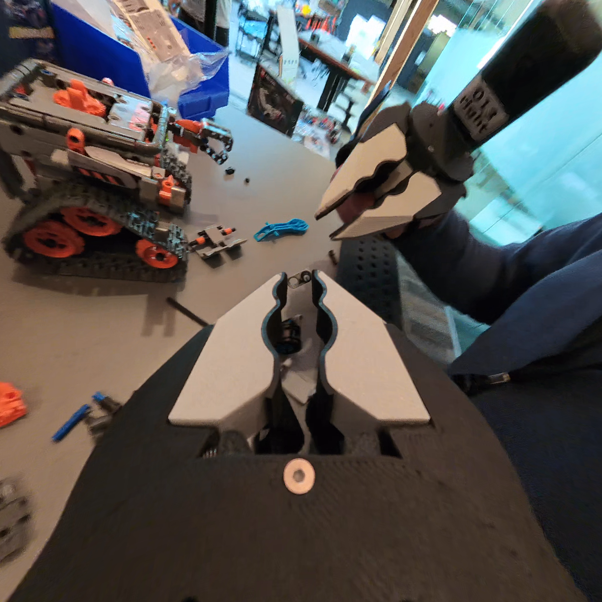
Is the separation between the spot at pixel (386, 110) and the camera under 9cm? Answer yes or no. No.
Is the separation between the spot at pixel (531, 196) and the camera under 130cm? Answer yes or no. No.
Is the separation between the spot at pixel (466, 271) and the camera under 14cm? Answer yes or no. No.
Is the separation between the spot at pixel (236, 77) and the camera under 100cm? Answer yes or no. No.
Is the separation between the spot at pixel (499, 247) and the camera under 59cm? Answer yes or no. Yes.
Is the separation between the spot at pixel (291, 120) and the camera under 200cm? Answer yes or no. Yes.
